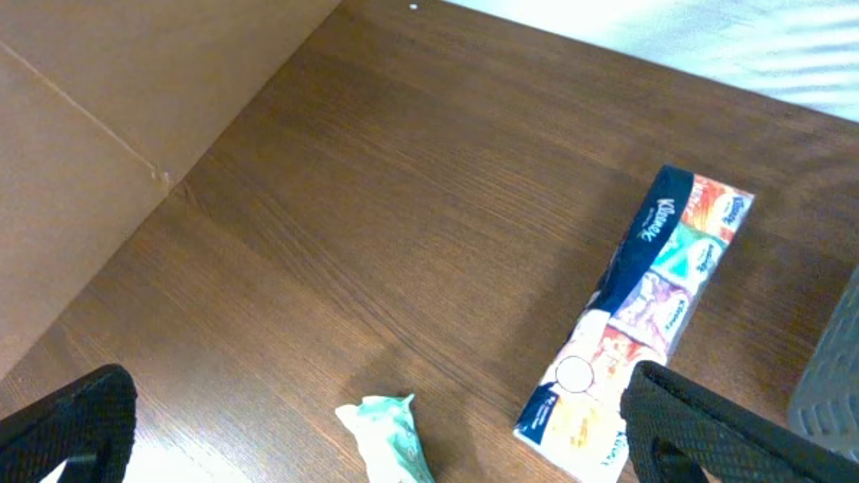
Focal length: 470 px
- Are my finger tips less than 20 in off from the mint green packet @ (378, 422)? Return a boolean.
- True
